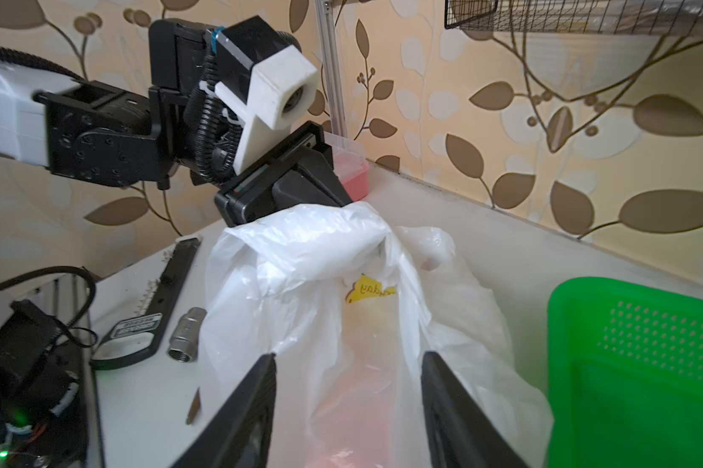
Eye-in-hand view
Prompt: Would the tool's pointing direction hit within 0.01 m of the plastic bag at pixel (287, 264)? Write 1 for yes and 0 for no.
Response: 0

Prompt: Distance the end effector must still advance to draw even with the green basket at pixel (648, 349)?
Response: I'd say 16.6 cm.

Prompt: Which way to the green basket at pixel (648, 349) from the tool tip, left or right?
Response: Right, I think.

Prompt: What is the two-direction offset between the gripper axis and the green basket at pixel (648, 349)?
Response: Move 34.7 cm to the right and 19.4 cm down.

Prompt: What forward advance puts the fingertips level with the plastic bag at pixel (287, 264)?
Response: I'd say 5.2 cm.

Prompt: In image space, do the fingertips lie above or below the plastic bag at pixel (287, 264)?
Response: The fingertips appear below the plastic bag at pixel (287, 264) in the 2D image.

